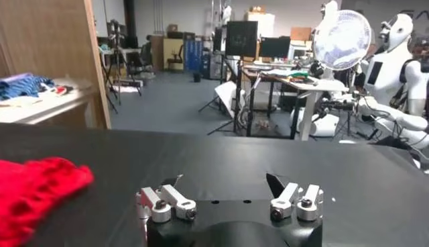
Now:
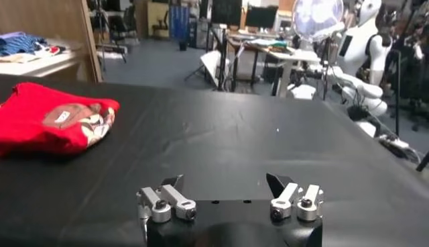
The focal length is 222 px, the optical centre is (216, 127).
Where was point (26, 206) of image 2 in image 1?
out of view
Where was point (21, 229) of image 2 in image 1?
out of view
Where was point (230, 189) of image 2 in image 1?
out of view
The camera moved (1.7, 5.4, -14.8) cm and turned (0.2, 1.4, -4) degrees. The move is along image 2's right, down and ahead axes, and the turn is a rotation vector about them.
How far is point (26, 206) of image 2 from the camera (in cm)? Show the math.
Same point in image 1: out of view, so can't triangulate
Estimated depth ≈ 32.4 cm
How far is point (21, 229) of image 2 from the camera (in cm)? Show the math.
Same point in image 1: out of view, so can't triangulate
Estimated depth ≈ 28.9 cm
